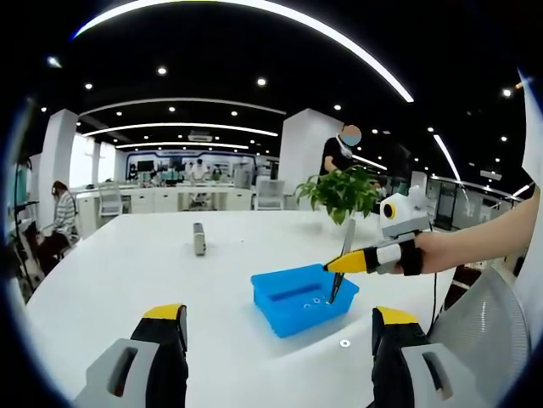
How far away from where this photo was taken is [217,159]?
4.945m

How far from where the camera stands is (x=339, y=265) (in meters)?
0.206

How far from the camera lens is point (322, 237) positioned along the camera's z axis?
753 mm

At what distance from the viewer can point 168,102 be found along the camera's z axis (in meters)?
2.715

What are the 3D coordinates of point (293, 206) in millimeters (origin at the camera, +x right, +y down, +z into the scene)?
(229, -261, 3129)

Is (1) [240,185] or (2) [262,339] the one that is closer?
(2) [262,339]

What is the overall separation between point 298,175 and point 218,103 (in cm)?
250.7

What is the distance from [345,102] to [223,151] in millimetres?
3759

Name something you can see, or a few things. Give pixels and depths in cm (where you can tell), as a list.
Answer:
- table [127, 272]
- tweezers [338, 283]: 21.0 cm
- blue container [293, 320]: 22.5 cm

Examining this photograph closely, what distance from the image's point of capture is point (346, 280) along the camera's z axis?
31.4 cm

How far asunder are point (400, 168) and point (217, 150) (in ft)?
16.122

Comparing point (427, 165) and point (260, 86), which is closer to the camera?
point (260, 86)

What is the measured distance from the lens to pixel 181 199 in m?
2.525

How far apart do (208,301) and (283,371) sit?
0.190 metres

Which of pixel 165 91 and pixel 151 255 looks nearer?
pixel 151 255

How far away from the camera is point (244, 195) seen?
9.151ft

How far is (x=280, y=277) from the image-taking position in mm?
332

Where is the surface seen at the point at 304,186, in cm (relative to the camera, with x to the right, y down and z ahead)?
(11.1, -16.5, 84.1)
